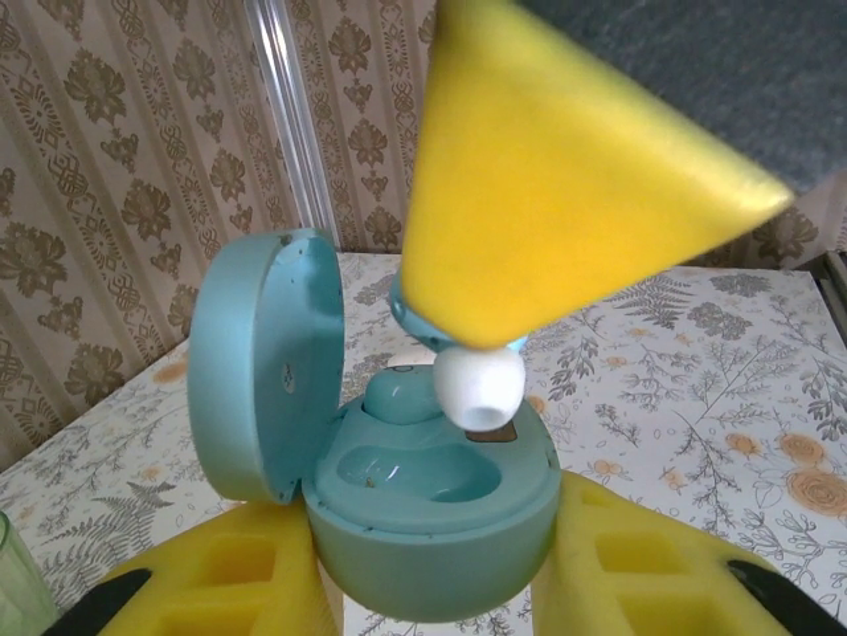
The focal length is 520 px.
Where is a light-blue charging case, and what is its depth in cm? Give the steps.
Pixel: (433, 517)
Edge pixels: (196, 303), (531, 578)
Apparent size = sqrt((531 - 196)^2 + (578 - 303)^2) = 433 px
Physical size: about 5.7 cm
Depth = focal length * physical size / apparent size = 520 * 5.7 / 433 = 6.8 cm
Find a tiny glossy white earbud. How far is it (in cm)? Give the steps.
Pixel: (478, 383)
Edge pixels: (435, 387), (523, 391)
Apparent size = sqrt((523 - 435)^2 + (391 - 387)^2) = 88 px
Physical size: about 1.2 cm
Depth = focal length * physical size / apparent size = 520 * 1.2 / 88 = 7.1 cm
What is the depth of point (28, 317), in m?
0.500
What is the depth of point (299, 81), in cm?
77.5
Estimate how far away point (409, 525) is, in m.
0.063
